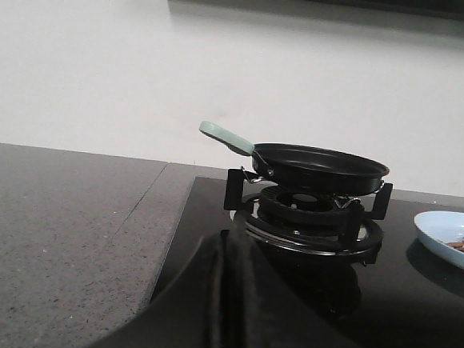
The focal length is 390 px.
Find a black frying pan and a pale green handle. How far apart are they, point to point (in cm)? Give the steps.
Black frying pan: at (293, 168), depth: about 39.4 cm
Pale green handle: at (238, 144), depth: about 38.2 cm
Difference across the image: about 6.0 cm
Depth difference = 39.4 - 38.2 = 1.2 cm
Straight-line distance = sqrt(difference across the image^2 + depth difference^2) = sqrt(6.0^2 + 1.2^2) = 6.1 cm
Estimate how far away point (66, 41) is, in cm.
68.9
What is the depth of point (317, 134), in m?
0.734
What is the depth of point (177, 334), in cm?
6.5
